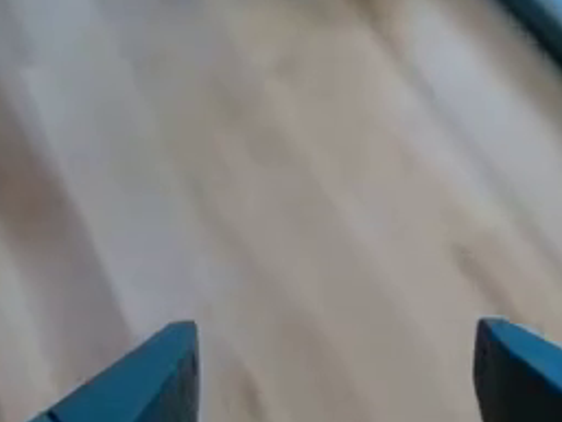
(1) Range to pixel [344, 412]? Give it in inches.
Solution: 13.6
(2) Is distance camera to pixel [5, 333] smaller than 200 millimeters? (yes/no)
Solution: No.
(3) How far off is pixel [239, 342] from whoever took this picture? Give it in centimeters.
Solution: 36.0
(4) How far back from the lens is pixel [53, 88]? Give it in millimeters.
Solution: 434
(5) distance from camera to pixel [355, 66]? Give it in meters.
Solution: 0.461
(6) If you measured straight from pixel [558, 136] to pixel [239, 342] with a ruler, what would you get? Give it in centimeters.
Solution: 24.0
